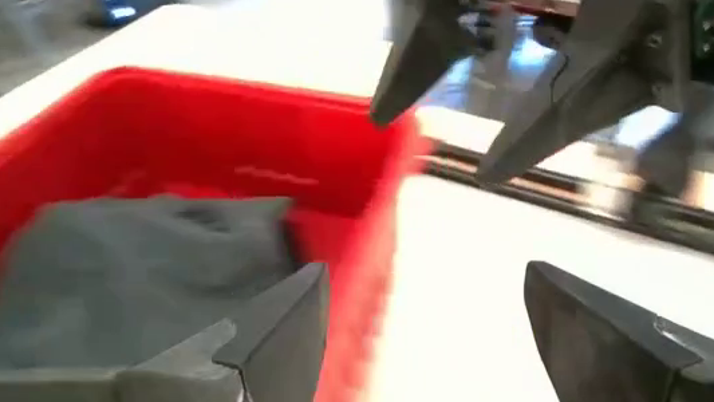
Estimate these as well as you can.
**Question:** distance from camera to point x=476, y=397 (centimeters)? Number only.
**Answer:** 48.1

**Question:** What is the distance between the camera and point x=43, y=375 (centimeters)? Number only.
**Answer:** 3.8

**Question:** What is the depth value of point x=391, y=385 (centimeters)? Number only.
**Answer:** 50.0

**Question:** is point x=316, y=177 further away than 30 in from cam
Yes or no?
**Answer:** no

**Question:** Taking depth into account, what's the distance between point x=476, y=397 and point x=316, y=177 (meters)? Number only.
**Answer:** 0.323

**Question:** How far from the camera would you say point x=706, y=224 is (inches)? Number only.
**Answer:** 23.4

